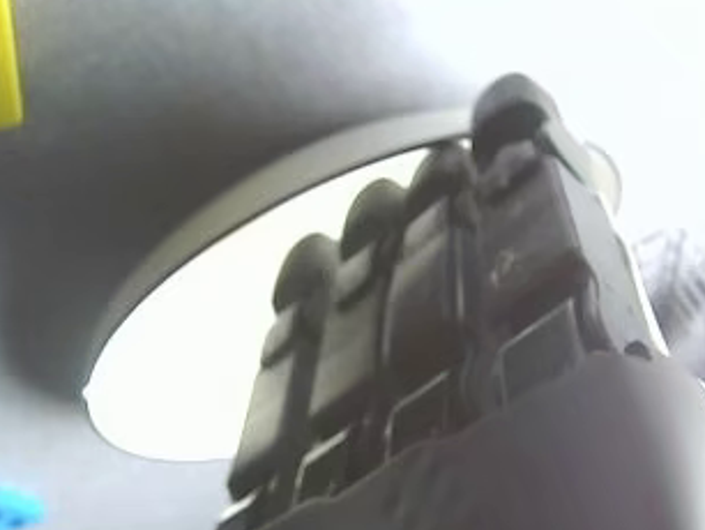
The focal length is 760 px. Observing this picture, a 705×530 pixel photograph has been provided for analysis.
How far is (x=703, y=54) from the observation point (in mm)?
265

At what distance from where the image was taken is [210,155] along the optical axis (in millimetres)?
198

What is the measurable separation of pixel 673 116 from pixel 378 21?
149mm

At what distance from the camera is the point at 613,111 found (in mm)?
270

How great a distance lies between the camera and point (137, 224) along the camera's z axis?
20.7 centimetres

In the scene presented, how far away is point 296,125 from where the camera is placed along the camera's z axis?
0.665ft

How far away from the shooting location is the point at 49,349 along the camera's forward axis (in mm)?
238

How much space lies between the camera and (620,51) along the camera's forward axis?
243 millimetres

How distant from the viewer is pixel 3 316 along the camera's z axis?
0.701 feet

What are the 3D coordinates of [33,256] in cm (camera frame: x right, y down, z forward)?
(-8.5, -0.2, 19.9)

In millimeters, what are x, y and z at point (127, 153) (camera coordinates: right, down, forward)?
(-54, -26, 184)

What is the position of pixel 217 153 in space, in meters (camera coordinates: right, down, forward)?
(-0.035, -0.028, 0.198)

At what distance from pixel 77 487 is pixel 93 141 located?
0.733 feet

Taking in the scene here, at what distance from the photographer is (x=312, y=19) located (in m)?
0.178
